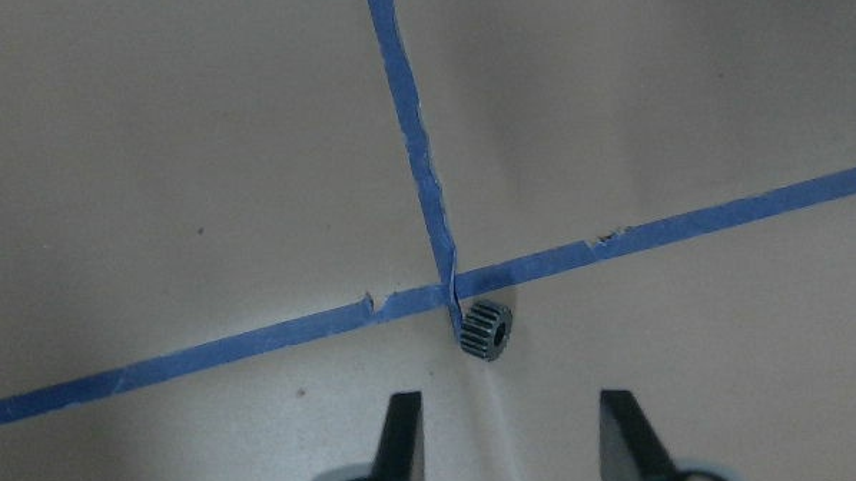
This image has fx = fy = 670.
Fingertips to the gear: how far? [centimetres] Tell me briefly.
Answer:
It's 9.8 cm.
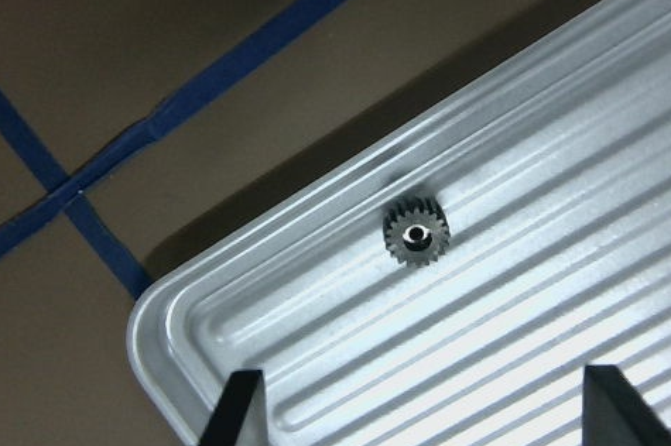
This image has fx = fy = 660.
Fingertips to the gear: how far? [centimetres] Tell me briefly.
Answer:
It's 6.6 cm.
